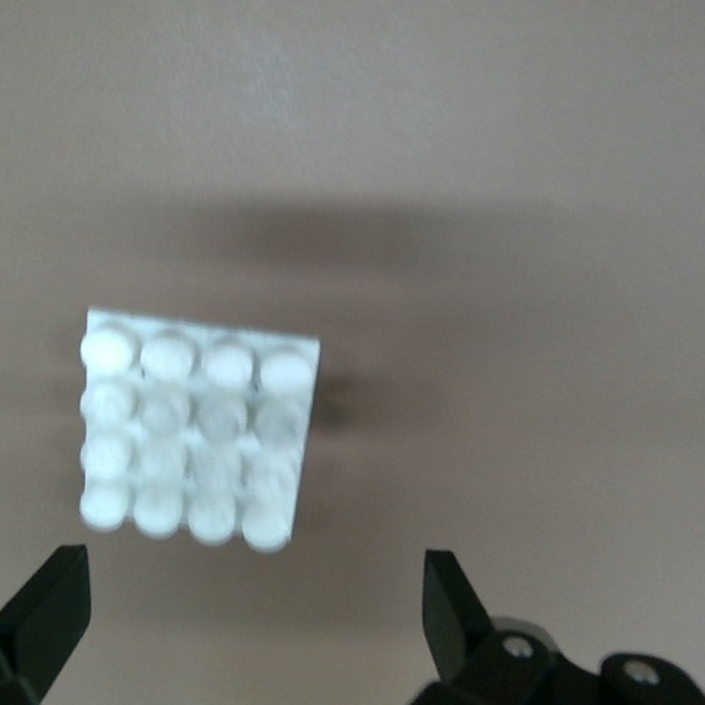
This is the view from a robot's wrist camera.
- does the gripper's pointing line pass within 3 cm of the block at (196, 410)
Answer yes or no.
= no
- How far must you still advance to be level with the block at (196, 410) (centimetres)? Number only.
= 16.2
